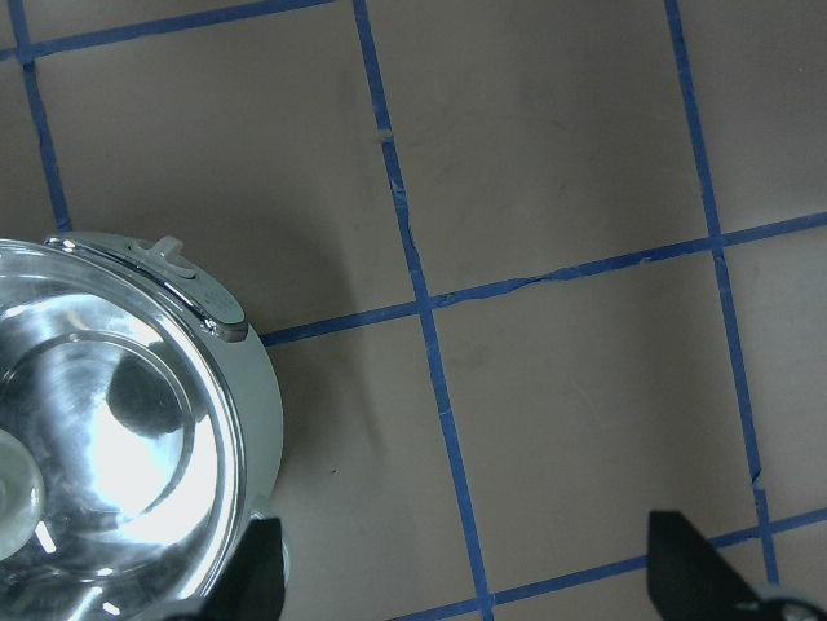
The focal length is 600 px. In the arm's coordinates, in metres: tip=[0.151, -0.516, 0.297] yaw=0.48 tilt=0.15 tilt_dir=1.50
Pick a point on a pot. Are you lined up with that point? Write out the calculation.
Pot: at (252, 413)
Going straight down, the gripper lands at: (404, 392)
Error right in the image ≈ -0.094 m
Error up in the image ≈ 0.003 m
Image right, in the arm's axes = (cos(yaw), sin(yaw)) = (cos(0.48), sin(0.48)) = (0.887, 0.462)
Image up, in the arm's axes = (-sin(yaw), cos(yaw)) = (-0.462, 0.887)
Move = error right × image right + error up × image up = -0.094 × (0.887, 0.462) + 0.003 × (-0.462, 0.887) = (-0.085, -0.041) m
Goal = tip + move = (0.151, -0.516) + (-0.085, -0.041) = (0.066, -0.557) m
Length of the move = √((-0.085)² + (-0.041)²) = 0.094 m
Lined up (within 0.02 m)? 0.094 ≥ 0.02, so no
